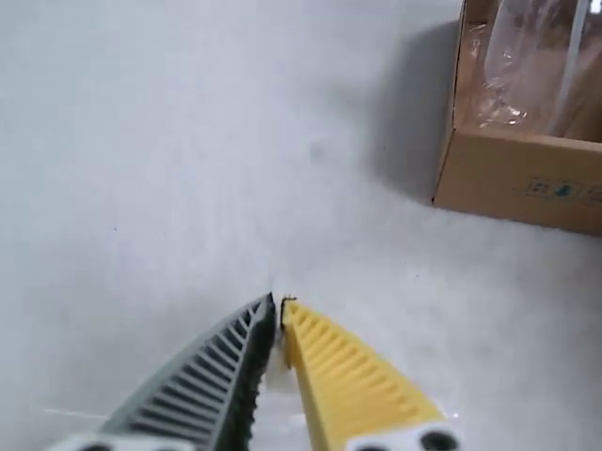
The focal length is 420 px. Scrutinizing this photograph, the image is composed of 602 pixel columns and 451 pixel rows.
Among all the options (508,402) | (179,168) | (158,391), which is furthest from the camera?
(179,168)

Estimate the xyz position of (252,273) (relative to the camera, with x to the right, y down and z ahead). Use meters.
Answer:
(-0.023, 0.021, 0.197)

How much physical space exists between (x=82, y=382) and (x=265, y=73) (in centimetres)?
19.5

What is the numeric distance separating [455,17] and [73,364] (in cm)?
28.6

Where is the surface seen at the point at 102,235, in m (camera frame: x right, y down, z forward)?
(-0.103, 0.003, 0.219)

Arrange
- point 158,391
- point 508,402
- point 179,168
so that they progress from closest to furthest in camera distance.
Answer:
point 158,391
point 508,402
point 179,168

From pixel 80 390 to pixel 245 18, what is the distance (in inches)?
9.83

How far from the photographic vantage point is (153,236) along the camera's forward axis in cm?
21.5

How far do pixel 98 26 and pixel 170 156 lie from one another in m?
0.151

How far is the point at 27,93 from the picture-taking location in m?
0.285

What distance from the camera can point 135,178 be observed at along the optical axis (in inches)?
9.26

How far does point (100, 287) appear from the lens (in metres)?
0.204

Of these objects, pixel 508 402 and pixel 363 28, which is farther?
pixel 363 28

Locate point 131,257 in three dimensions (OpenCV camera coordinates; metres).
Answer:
(-0.084, 0.014, 0.210)

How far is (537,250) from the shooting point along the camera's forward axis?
0.185m

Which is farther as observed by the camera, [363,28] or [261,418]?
[363,28]

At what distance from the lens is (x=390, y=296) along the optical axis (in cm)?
18.3

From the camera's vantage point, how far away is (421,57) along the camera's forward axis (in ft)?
0.831

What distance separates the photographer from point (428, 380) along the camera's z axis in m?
0.165

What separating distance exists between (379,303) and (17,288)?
0.176 meters

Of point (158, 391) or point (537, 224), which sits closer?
point (158, 391)

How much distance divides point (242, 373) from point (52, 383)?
12.9 centimetres

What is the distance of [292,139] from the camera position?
9.25 inches
